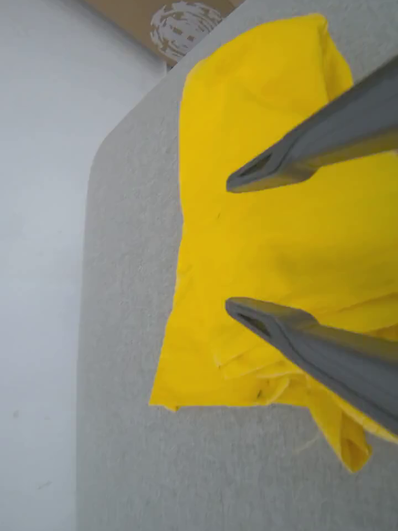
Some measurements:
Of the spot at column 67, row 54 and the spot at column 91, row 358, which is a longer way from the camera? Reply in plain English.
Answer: That would be the spot at column 67, row 54.
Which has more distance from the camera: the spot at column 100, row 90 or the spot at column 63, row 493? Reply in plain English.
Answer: Looks like the spot at column 100, row 90.
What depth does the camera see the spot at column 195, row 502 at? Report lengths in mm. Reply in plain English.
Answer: Around 211 millimetres.
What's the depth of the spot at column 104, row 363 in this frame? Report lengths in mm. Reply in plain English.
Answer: 351 millimetres.
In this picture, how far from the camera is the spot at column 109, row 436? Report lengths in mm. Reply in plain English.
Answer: Roughly 326 millimetres.
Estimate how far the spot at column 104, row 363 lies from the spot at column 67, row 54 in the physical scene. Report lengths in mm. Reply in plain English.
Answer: Somewhere around 629 millimetres.
